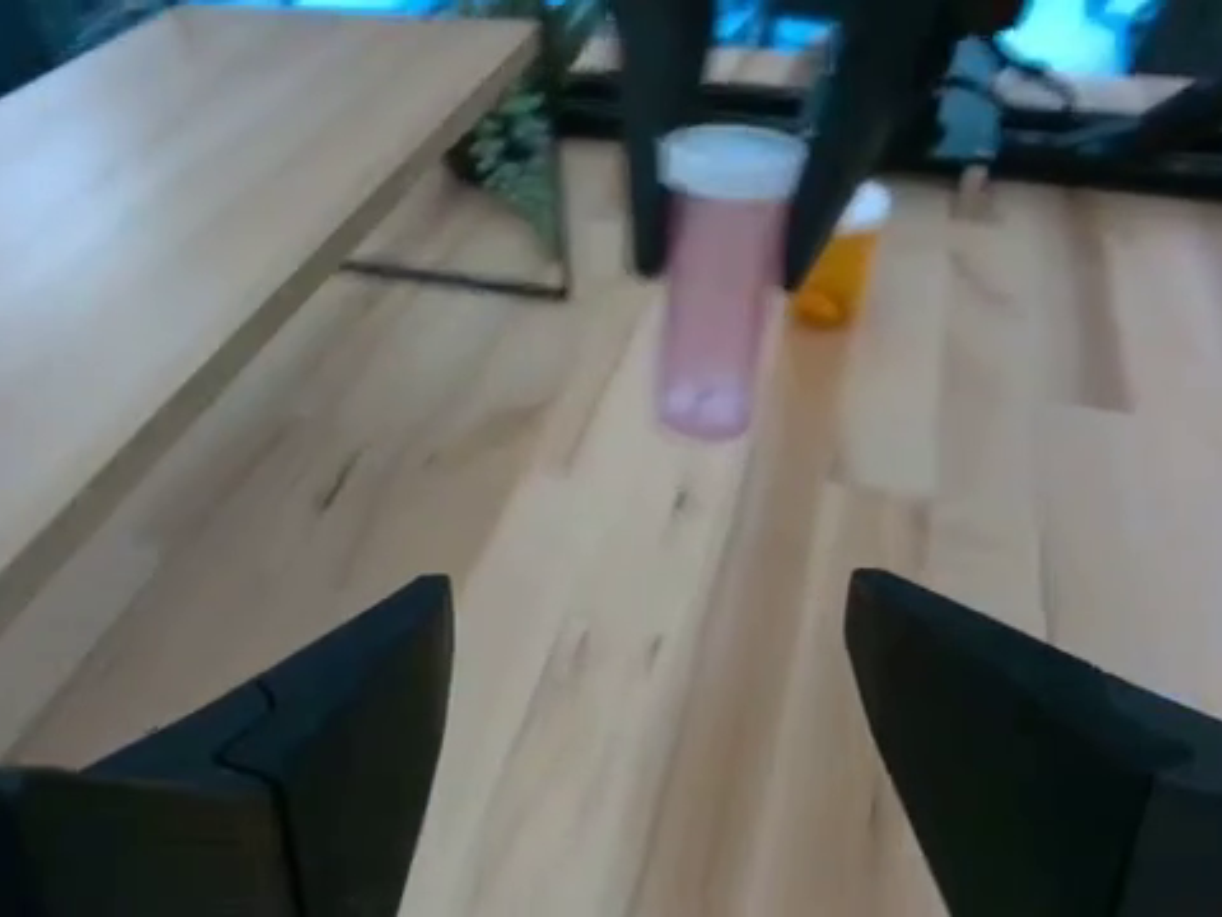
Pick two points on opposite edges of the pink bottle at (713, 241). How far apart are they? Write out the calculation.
Real span ≈ 6.3 cm
Edges: (673, 430), (738, 126)
Span in the image = √((738 - 673)² + (430 - 126)²) = 311 px
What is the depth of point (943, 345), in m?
0.426
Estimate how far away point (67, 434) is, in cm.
19.4
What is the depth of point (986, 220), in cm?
50.4
